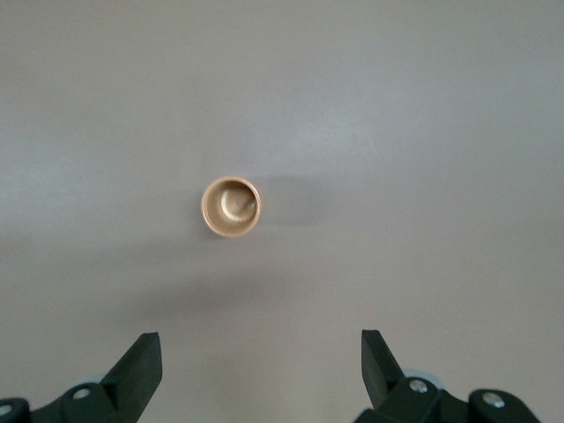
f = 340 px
Measure how far the surface at (3, 196) and the surface at (538, 345) are from each other. I need it in meters. Reply in plain English. -> As the crow flies, the surface at (3, 196) to the surface at (538, 345) is 0.977 metres.
Measure how far the surface at (253, 355) and the surface at (408, 211) are from each other. I need it in meters. Reply in plain English. -> As the crow flies, the surface at (253, 355) to the surface at (408, 211) is 0.374 metres.
Measure how far the surface at (463, 121) and the surface at (215, 178) are from each other. I need it in meters. Reply in plain English. -> As the crow flies, the surface at (463, 121) to the surface at (215, 178) is 0.430 metres.
How far away from the viewer does the surface at (538, 345) sit, in meters? Reply in plain English. -> Measured from the camera, the surface at (538, 345) is 0.620 metres away.
Depth to the surface at (48, 390), please. I need it in meters. Reply in plain English. -> The surface at (48, 390) is at a depth of 0.609 metres.
Give the depth of the surface at (3, 196) relative to the camera. I need it in meters. Reply in plain English. -> The camera is separated from the surface at (3, 196) by 0.569 metres.
Does the gap between the lens and the surface at (215, 178) exceed 1.1 metres? Write 1 for yes and 0 for no. -> 0
